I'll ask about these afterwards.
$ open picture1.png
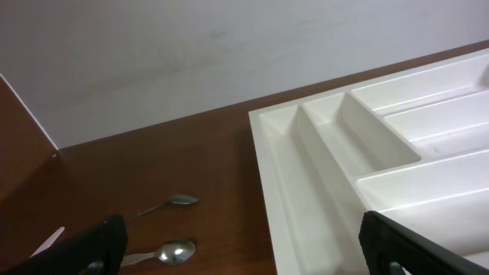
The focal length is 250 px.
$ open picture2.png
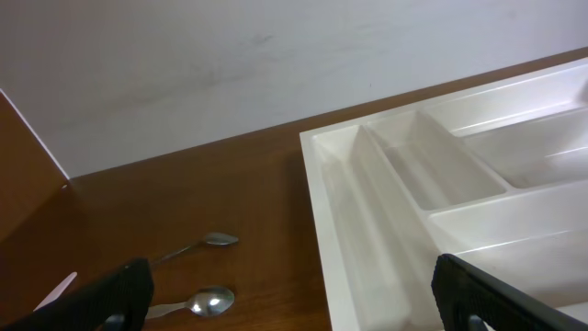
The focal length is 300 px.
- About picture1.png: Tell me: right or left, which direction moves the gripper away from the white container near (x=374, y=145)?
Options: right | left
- left
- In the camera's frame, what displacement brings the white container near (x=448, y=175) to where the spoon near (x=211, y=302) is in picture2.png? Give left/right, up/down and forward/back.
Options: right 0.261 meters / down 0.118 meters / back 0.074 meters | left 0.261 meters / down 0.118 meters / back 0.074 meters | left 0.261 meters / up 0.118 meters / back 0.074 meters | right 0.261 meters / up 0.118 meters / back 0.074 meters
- left 0.261 meters / down 0.118 meters / back 0.074 meters
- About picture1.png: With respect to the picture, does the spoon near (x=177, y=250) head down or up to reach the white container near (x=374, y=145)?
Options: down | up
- up
